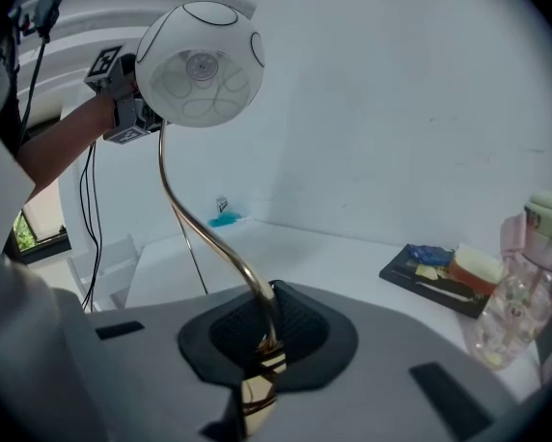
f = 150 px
The camera is separated from the spot at pixel [322, 273] by 29.8cm.
The picture puts the spot at pixel [264, 157] at a depth of 61.3cm.
The offset in depth of the spot at pixel [269, 249] relative to the spot at pixel [296, 267] is 11.4cm.
